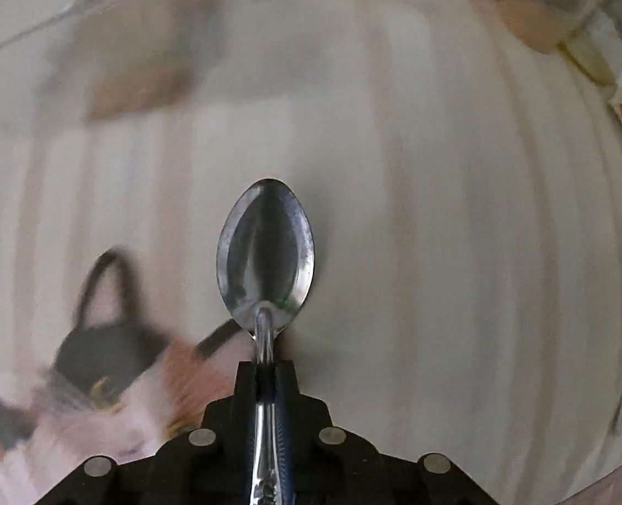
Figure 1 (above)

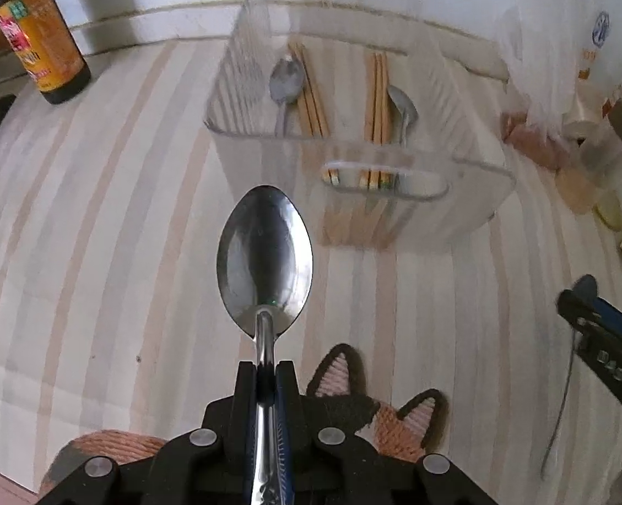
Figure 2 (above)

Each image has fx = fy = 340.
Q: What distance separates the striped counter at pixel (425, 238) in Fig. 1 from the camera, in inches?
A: Around 4.9 inches.
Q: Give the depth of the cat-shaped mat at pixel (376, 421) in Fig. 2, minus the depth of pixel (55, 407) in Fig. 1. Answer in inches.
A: 3.3 inches.
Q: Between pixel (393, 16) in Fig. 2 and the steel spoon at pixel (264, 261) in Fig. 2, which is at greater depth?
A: Pixel (393, 16) in Fig. 2.
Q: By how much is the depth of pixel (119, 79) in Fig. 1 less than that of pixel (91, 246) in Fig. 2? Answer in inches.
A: 3.4 inches.
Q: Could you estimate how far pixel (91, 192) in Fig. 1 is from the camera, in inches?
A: Around 4.5 inches.
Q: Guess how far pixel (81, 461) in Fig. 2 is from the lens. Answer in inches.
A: Around 5.9 inches.
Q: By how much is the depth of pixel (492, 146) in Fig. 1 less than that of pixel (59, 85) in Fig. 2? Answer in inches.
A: 4.6 inches.
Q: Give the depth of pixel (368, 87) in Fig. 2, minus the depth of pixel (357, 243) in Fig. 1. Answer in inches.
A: 6.7 inches.
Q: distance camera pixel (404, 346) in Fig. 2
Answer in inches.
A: Around 7.9 inches.
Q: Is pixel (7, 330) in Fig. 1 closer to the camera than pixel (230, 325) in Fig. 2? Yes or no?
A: Yes.
